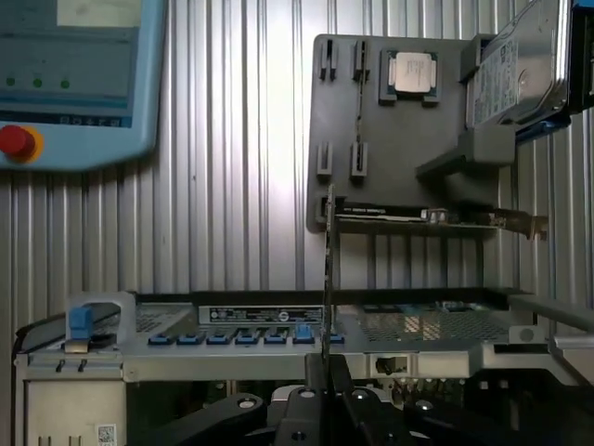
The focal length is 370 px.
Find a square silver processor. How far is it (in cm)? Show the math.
Position in the image: (413, 70)
Endpoints: (389, 72), (435, 72)
Size in the image = 435 − 389 = 46 px
Actual size ≈ 4.9 cm
Depth = focal length × actual size ÷ size in the image = 370 × 4.9 ÷ 46 = 39.4 cm
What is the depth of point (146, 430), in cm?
26.8
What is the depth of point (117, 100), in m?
0.373
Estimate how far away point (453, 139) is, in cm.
39.5
